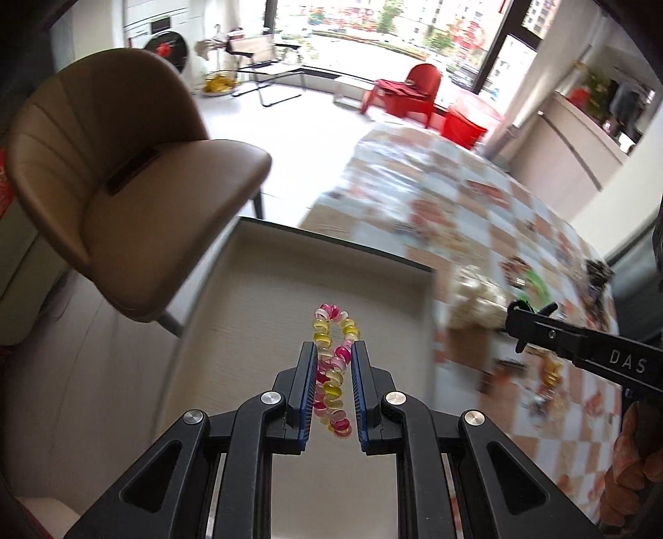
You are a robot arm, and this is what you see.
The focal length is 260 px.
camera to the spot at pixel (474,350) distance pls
~256 mm
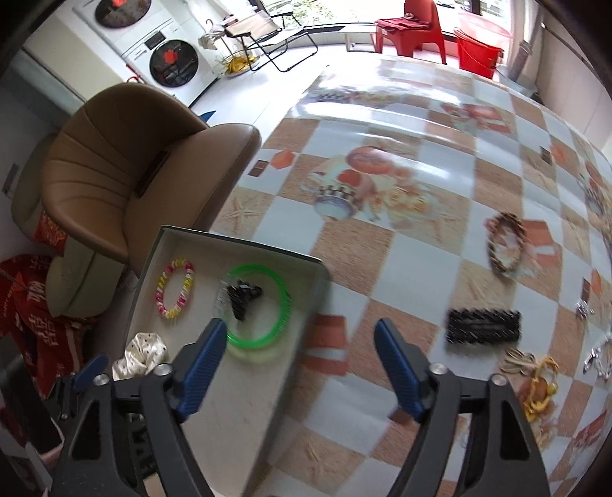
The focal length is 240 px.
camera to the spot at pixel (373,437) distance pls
~148 mm
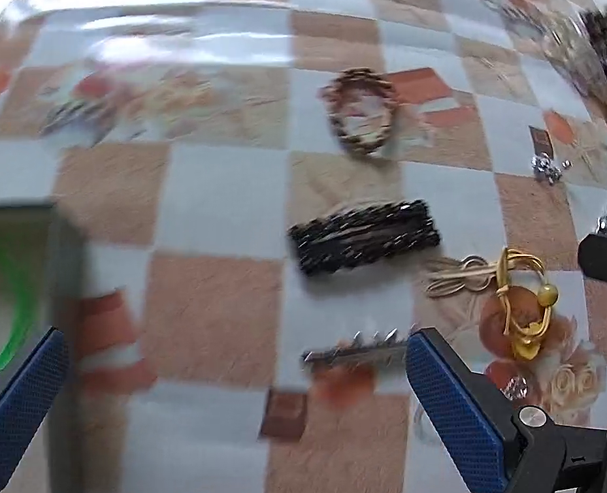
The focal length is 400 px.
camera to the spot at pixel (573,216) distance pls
~233 mm
